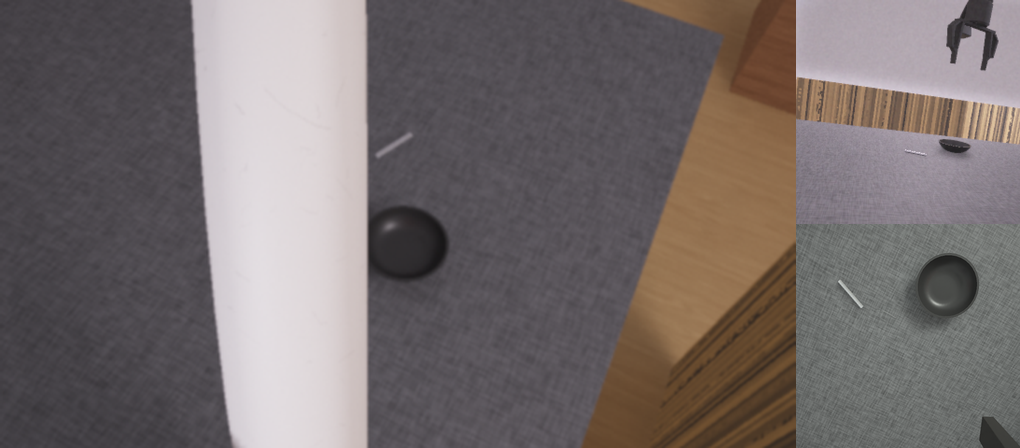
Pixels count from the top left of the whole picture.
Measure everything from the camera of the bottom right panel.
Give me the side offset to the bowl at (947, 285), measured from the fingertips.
8.9 centimetres to the right
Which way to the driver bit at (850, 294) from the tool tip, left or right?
left
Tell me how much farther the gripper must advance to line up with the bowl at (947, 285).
22.8 centimetres
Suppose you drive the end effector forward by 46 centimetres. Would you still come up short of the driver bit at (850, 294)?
no
